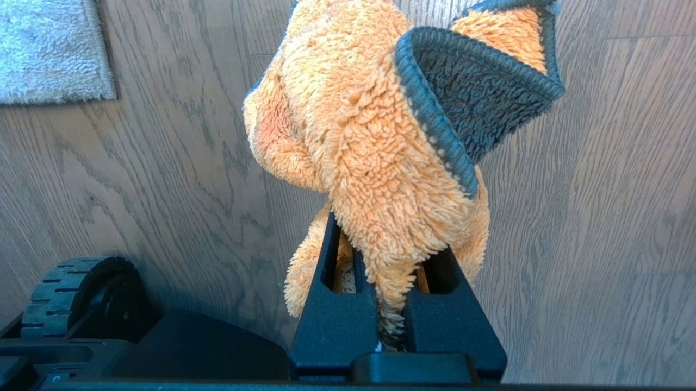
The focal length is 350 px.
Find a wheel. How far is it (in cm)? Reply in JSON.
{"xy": [63, 295], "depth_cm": 38.3}
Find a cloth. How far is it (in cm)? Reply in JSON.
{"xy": [54, 58], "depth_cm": 35.8}
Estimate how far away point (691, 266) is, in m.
0.49
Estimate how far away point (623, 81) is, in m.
0.40
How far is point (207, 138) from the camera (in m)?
0.42
